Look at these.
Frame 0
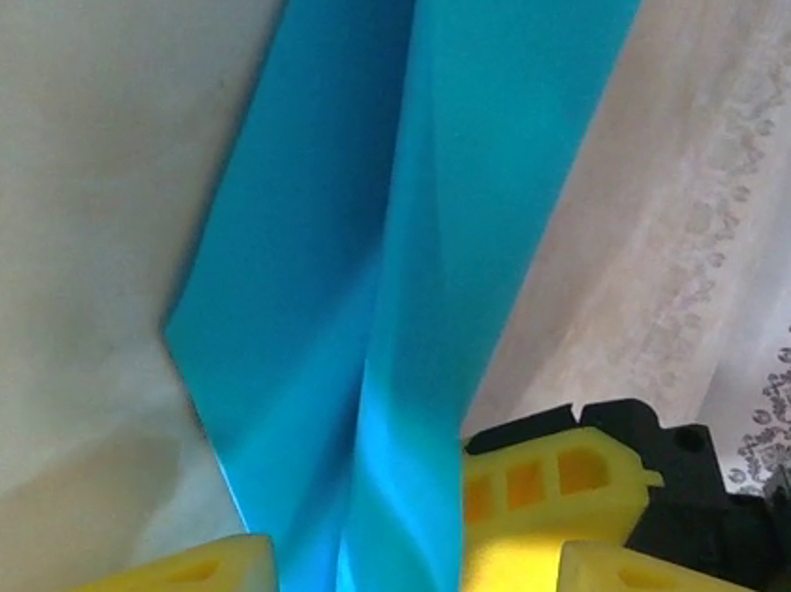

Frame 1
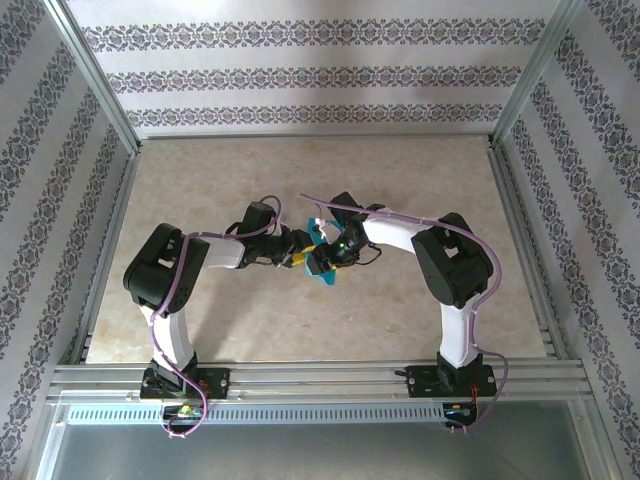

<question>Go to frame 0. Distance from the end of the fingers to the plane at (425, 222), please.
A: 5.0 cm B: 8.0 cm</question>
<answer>A</answer>
